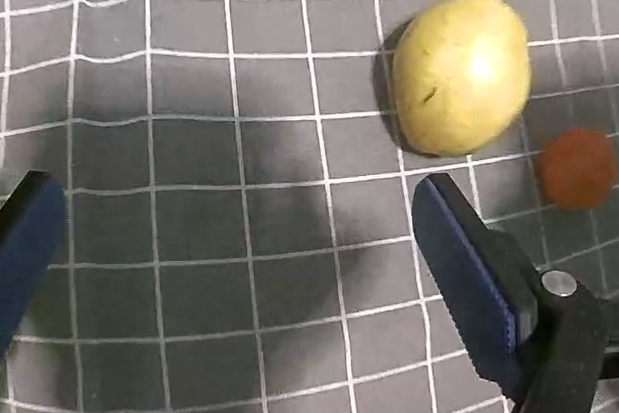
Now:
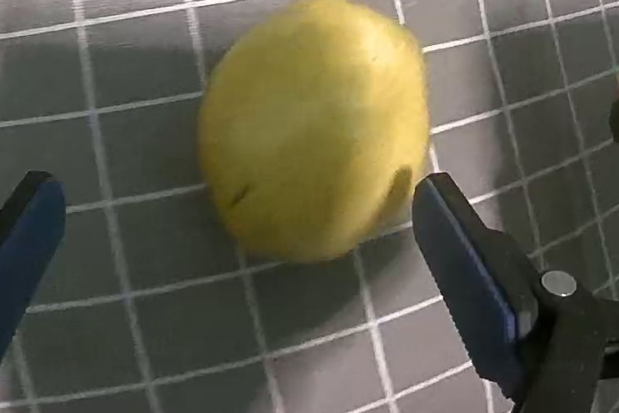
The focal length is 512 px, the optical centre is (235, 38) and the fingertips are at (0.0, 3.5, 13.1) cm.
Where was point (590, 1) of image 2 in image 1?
out of view
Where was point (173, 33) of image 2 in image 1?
[363, 12]
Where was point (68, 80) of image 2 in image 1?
[295, 32]
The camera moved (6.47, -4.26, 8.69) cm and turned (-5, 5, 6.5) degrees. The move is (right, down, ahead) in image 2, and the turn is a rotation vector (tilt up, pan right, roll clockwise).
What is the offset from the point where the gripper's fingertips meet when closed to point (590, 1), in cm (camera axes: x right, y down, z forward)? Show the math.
In image 1: out of view, so can't triangulate
Estimated depth ≈ 21.1 cm
Right of the camera ≈ 17.7 cm
Down from the camera ≈ -1.9 cm
Offset = (right, down, depth) - fingertips = (17.7, -1.9, 21.1) - (0.0, 3.5, 13.1) = (17.7, -5.4, 8.0) cm
Is that point where the fingertips would close? no
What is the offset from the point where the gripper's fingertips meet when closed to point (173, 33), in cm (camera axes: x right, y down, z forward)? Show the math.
In image 1: (363, 12)
Lens distortion: small
With the camera's turn undone = (363, 12) rotated by (5, -5, -6.5) degrees = (311, -44)
Parallax in x = 311 - 173 = 138 px
Pixels from centre = 311 - 235 = 76 px
Depth = (focal length × move right - pixels from centre × move ahead) / parallax = (512 × 6.47 - 76 × 8.69) / 138 = (3312.64 - 660.44) / 138 = 2652.2 / 138 = 19.2 cm
Right of the camera = (x - centre x) × depth / focal length = (173 - 235) × 19.2 / 512 = -2.3 cm
Down from the camera = (y - centre y) × depth / focal length = (33 - 38) × 19.2 / 512 = -0.2 cm
Offset = (right, down, depth) - fingertips = (-2.3, -0.2, 19.2) - (0.0, 3.5, 13.1) = (-2.3, -3.7, 6.1) cm
Is that point where the fingertips would close? no
